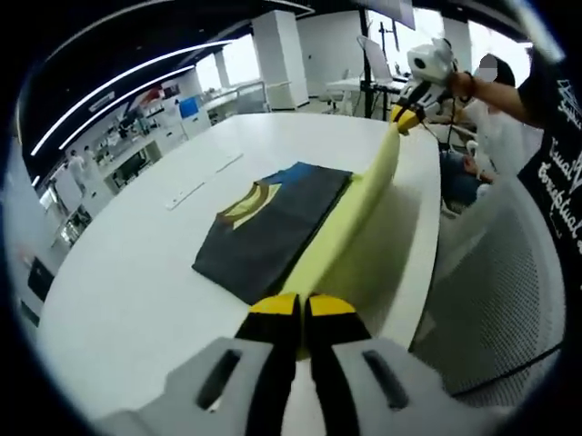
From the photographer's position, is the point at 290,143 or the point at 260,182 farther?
the point at 290,143

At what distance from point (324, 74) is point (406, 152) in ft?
16.041

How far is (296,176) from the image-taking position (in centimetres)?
43.4

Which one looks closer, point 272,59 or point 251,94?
point 251,94

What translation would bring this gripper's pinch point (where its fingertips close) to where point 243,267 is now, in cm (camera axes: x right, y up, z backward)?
(-8.4, -3.0, -15.4)

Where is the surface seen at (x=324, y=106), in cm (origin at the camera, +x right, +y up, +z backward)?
(54.5, 242.4, -378.6)

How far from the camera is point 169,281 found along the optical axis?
0.279m

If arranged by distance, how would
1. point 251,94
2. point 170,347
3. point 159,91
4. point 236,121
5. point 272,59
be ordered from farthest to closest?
point 159,91
point 272,59
point 251,94
point 236,121
point 170,347

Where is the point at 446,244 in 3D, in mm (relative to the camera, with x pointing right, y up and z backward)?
(243, -49, -248)

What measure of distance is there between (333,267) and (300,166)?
37.2 cm

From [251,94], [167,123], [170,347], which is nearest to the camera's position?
[170,347]

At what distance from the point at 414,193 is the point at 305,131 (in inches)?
18.41

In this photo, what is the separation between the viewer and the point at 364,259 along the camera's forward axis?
0.872 feet

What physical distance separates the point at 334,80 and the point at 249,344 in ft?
17.373

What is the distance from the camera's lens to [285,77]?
345.5cm

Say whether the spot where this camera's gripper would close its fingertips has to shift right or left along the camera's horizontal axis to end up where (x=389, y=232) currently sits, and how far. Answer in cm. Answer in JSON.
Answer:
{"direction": "right", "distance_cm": 15.1}

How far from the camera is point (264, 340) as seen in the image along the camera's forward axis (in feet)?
0.220

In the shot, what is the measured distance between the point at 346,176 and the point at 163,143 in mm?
2384

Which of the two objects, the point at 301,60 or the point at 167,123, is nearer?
the point at 167,123

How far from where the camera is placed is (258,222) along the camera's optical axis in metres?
0.346

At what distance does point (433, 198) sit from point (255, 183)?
0.404 metres

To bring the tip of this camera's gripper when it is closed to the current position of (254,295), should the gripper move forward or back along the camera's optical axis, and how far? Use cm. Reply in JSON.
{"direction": "forward", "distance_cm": 11.7}

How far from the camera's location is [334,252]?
13.0 centimetres

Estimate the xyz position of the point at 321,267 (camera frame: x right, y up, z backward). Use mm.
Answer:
(15, -35, -125)

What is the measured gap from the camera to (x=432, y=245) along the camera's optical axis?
25.6 cm

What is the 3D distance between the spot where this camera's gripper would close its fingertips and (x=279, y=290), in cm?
13.8

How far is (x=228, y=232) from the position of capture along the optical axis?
1.108 feet
